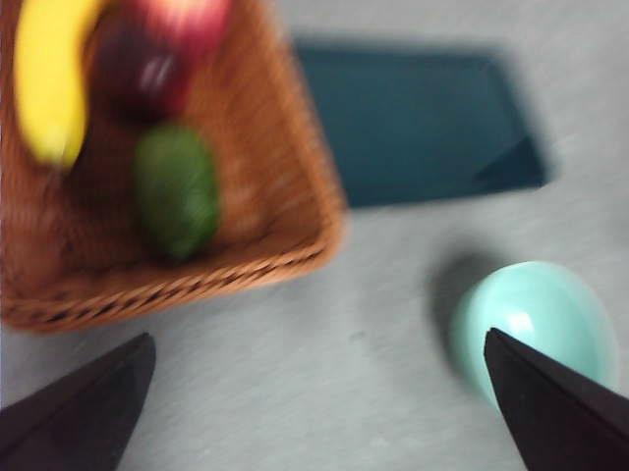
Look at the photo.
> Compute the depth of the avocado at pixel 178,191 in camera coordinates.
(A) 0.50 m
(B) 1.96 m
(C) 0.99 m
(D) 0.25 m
D
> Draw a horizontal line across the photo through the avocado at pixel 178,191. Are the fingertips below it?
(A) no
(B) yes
B
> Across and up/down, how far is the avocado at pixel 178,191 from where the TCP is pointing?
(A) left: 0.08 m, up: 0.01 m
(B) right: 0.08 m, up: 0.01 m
A
